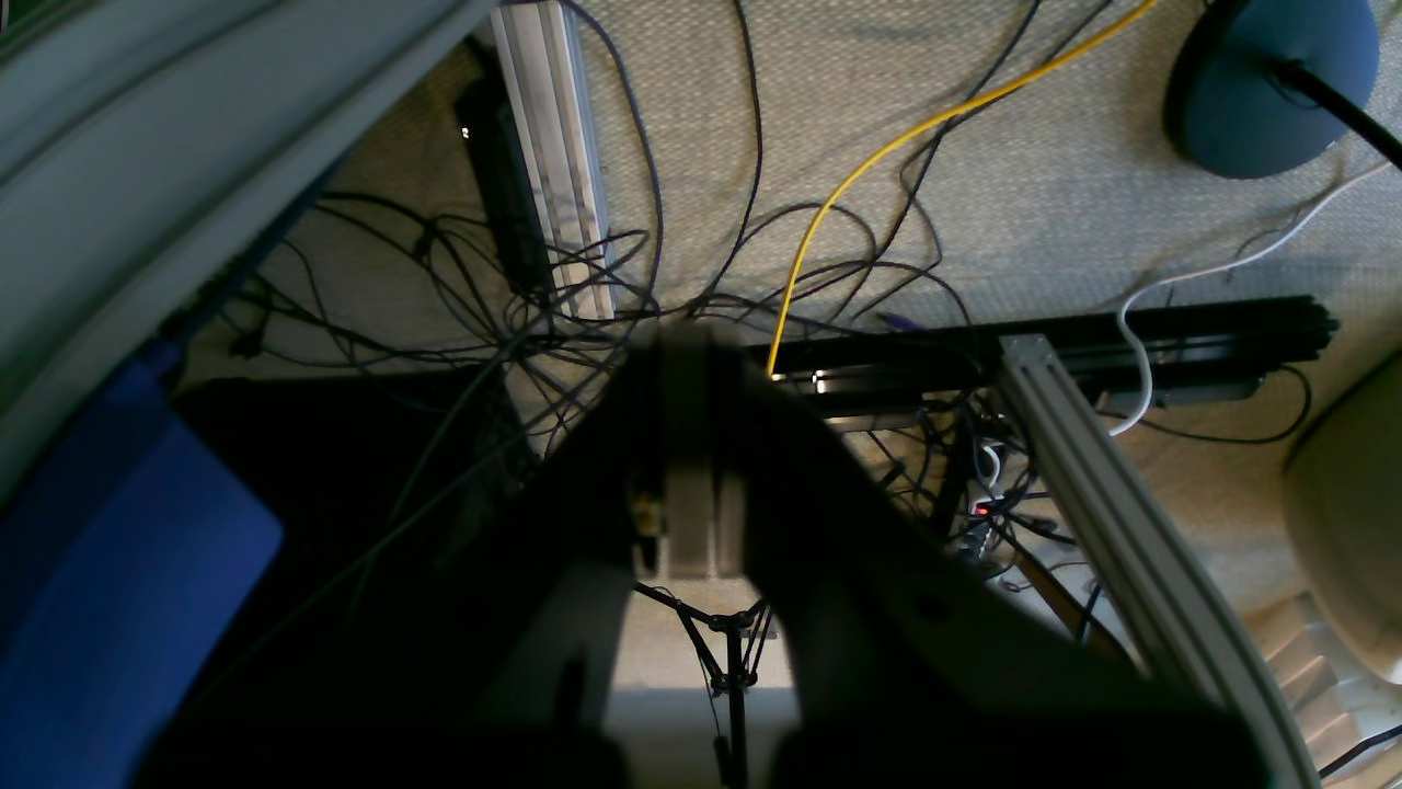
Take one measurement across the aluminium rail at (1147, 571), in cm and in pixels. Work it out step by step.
Actual size ≈ 8.7 cm
Edges: (1108, 596), (1188, 546)
Apparent size = √((1188 − 1108)² + (596 − 546)²) = 94 px
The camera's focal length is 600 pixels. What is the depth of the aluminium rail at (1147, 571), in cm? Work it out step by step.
Depth = focal length × actual size / apparent size = 600 × 8.7 / 94 = 55.5 cm
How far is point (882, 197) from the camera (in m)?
0.66
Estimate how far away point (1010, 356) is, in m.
0.76
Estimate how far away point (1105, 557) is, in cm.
59.9
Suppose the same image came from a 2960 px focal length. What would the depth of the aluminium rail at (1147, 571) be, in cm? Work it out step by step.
Depth = focal length × actual size / apparent size = 2960 × 8.7 / 94 = 274.0 cm
